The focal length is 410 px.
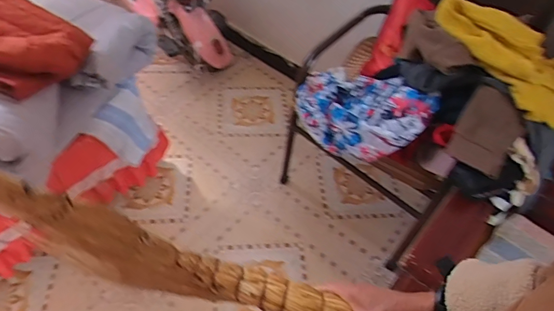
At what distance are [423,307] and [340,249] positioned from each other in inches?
38.58

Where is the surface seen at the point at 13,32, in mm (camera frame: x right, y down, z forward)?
(-575, -269, 893)

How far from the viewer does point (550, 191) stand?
1.195 meters

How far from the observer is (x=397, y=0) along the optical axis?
4.401ft

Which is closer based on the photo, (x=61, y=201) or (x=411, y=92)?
(x=61, y=201)

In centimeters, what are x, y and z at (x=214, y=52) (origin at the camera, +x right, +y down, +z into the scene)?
(-26.6, -43.9, 174.2)

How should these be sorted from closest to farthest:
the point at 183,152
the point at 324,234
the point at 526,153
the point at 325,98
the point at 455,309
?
the point at 455,309
the point at 526,153
the point at 325,98
the point at 324,234
the point at 183,152

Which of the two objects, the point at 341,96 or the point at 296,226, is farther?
the point at 296,226

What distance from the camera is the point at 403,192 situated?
1702 mm

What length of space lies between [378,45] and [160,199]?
0.953 m

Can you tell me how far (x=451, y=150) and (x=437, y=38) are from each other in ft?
0.914

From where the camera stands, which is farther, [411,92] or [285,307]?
[411,92]

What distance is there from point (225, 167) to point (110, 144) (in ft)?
1.733

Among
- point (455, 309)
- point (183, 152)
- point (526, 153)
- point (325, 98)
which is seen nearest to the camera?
point (455, 309)

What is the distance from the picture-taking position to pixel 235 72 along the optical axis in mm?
2033

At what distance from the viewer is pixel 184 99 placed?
6.256ft

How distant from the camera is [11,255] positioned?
45.14 inches

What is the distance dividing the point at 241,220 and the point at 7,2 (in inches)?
38.09

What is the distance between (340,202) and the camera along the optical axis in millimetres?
1623

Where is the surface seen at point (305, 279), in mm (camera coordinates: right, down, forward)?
(96, 418, 1383)

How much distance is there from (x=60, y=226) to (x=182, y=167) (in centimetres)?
105.1

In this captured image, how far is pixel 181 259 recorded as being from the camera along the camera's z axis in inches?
22.19

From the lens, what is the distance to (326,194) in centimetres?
162.7
